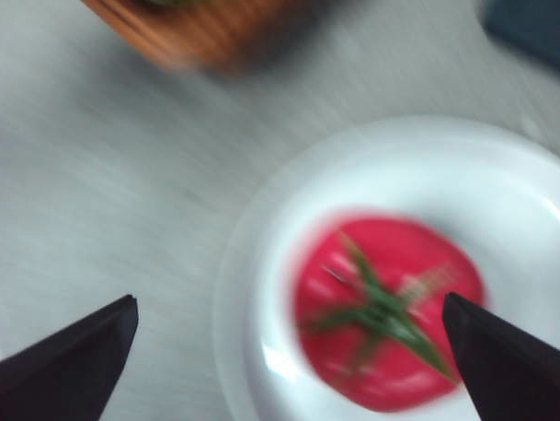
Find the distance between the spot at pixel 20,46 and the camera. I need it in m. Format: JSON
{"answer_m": 0.353}

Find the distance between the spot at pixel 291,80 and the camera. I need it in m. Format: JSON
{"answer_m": 0.265}

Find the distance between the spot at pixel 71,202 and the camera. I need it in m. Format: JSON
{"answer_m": 0.283}

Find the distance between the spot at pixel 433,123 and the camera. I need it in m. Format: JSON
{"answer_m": 0.229}

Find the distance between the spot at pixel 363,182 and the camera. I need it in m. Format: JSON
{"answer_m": 0.222}

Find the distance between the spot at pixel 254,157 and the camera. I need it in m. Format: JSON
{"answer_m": 0.254}

